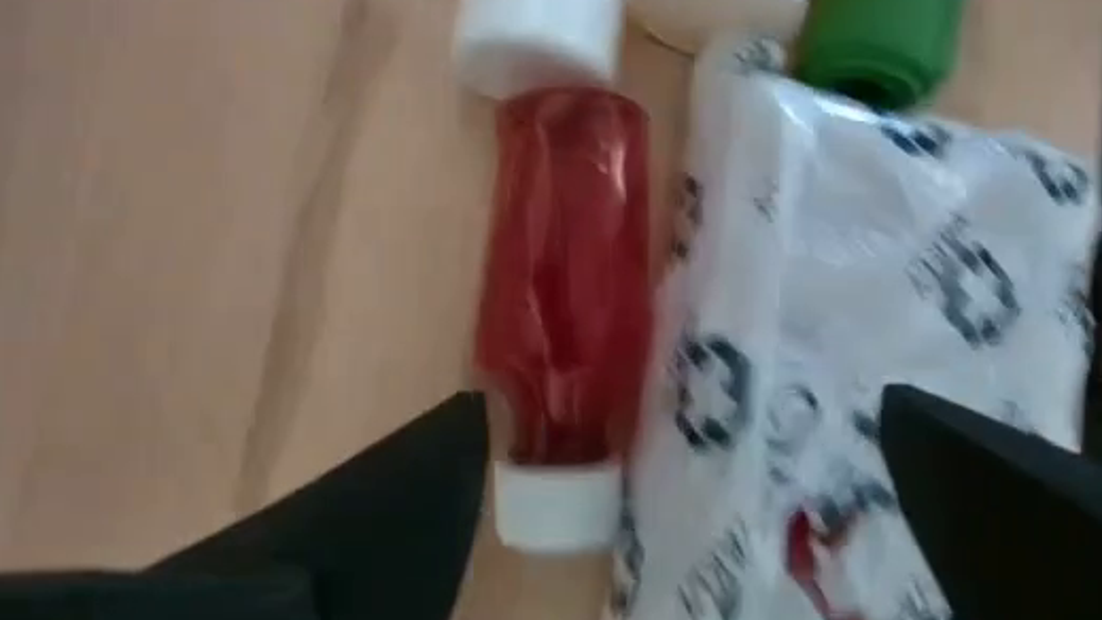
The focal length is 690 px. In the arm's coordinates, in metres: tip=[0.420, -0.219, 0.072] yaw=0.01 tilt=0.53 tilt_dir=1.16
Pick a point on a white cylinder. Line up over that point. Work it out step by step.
White cylinder: at (540, 7)
Spot straight below the gripper: (609, 400)
Gap right in the picture ~ -0.018 m
Gap up in the picture ~ 0.087 m
Picture right, in the arm's axes = (cos(yaw), sin(yaw)) = (cos(0.01), sin(0.01)) = (1.000, 0.010)
Picture up, in the arm's axes = (-sin(yaw), cos(yaw)) = (-0.010, 1.000)
Move = gap right * picture right + gap up * picture up = -0.018 * (1.000, 0.010) + 0.087 * (-0.010, 1.000) = (-0.019, 0.087) m
Goal = tip + move = (0.420, -0.219) + (-0.019, 0.087) = (0.401, -0.132) m
Length of the move = sqrt((-0.019)**2 + 0.087**2) = 0.089 m
Lined up already (within 0.02 m)? 0.089 >= 0.02, so no
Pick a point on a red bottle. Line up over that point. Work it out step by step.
Red bottle: at (563, 317)
Spot straight below the gripper: (609, 400)
Gap right in the picture ~ -0.011 m
Gap up in the picture ~ 0.019 m
Picture right, in the arm's axes = (cos(yaw), sin(yaw)) = (cos(0.01), sin(0.01)) = (1.000, 0.010)
Picture up, in the arm's axes = (-sin(yaw), cos(yaw)) = (-0.010, 1.000)
Move = gap right * picture right + gap up * picture up = -0.011 * (1.000, 0.010) + 0.019 * (-0.010, 1.000) = (-0.011, 0.019) m
Goal = tip + move = (0.420, -0.219) + (-0.011, 0.019) = (0.409, -0.200) m
Length of the move = sqrt((-0.011)**2 + 0.019**2) = 0.022 m
Lined up already (within 0.02 m)? 0.022 >= 0.02, so no
